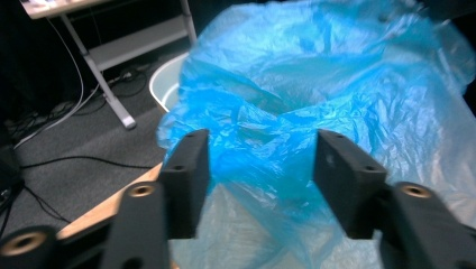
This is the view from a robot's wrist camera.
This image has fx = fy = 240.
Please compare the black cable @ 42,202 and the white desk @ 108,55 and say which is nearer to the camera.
The black cable
